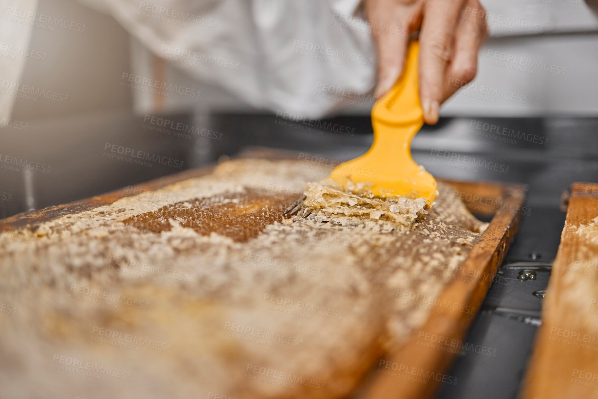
| straight-line distance the yellow scraper tool seen at column 393, row 143 to the spot at column 470, row 17 | 0.134 m |
| farther from viewpoint the spot at column 555, row 46 vs the yellow scraper tool seen at column 393, row 143 | the spot at column 555, row 46 |
| shallower of the spot at column 309, row 35 and the spot at column 265, row 274 | the spot at column 265, row 274 |
| the spot at column 470, row 17 distance from viewpoint | 0.432 m |
